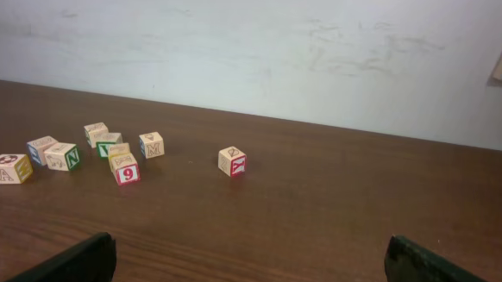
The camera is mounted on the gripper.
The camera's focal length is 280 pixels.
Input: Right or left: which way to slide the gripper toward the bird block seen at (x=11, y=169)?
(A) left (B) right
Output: (A) left
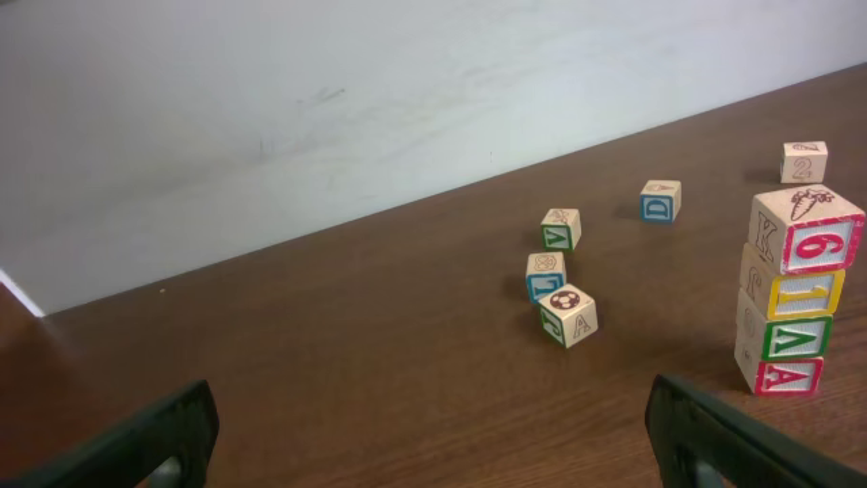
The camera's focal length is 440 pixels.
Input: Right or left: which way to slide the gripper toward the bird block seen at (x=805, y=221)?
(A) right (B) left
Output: (A) right
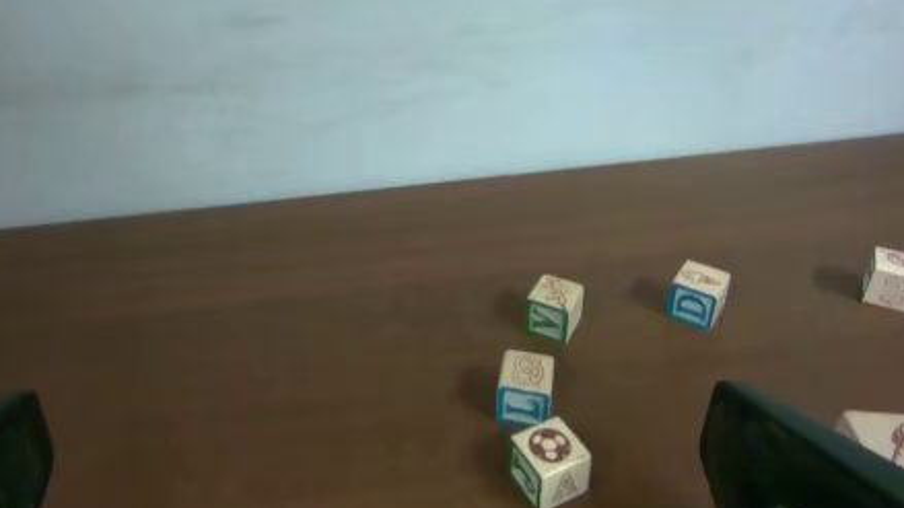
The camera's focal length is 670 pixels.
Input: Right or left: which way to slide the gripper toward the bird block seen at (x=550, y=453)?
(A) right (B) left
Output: (A) right
